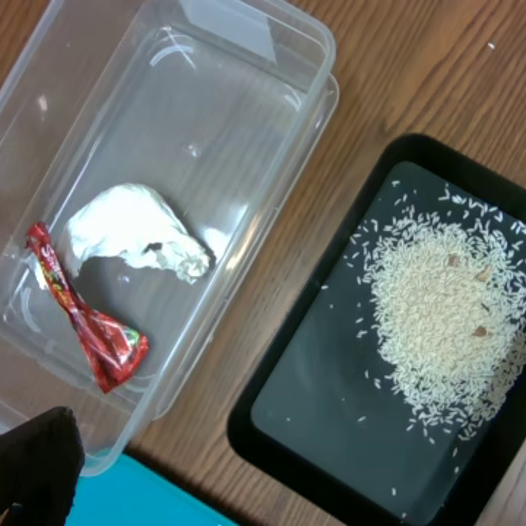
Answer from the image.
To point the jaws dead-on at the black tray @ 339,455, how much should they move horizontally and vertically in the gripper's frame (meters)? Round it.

It's 0.03m right and 0.23m down.

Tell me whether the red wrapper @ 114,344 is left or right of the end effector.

Going by the photo, left.

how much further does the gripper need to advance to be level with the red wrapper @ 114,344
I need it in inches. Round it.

Estimated 9in.

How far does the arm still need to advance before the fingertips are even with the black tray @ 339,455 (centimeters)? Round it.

It's 21cm.

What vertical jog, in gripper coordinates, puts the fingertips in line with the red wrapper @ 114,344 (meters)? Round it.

Move 0.14m down.

